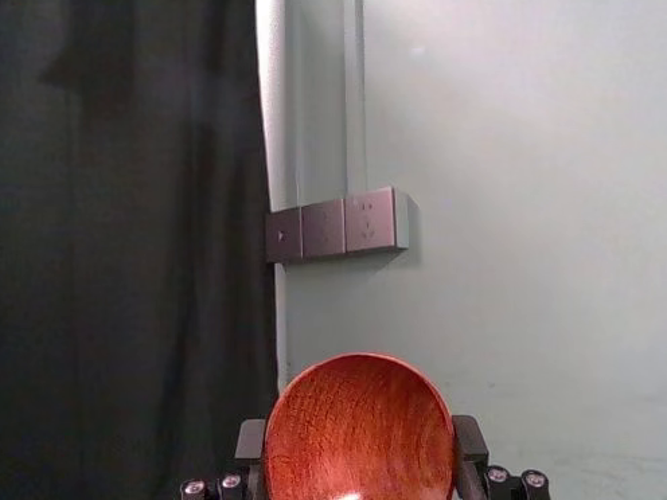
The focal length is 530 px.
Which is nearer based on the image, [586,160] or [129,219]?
[586,160]

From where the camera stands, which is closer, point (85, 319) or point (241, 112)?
point (85, 319)

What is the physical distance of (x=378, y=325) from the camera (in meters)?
0.82

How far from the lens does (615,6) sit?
0.63 meters

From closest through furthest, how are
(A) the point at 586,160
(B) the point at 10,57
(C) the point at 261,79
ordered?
(A) the point at 586,160 < (B) the point at 10,57 < (C) the point at 261,79

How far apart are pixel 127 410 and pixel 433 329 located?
0.48m

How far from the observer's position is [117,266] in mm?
817

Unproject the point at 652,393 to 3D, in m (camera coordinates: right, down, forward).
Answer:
(0.354, 0.159, 0.592)

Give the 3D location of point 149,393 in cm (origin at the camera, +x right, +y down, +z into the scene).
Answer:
(-29.0, 22.6, 83.0)

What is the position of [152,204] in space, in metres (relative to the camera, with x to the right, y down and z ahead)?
(-0.295, -0.073, 0.854)

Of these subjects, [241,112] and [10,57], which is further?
[241,112]

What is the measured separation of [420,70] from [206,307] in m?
0.51

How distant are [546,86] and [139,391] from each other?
73.5 centimetres

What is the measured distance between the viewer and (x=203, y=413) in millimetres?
872

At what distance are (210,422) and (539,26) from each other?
0.77 m

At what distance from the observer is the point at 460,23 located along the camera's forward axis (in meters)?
0.76

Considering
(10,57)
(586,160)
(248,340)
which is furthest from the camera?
(248,340)

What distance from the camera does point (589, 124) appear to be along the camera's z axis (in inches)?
25.35

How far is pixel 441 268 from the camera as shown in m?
0.76

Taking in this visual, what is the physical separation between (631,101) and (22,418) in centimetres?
89.5

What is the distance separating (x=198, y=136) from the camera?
90.7 centimetres

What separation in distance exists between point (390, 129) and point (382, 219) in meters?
0.15

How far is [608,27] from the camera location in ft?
2.08
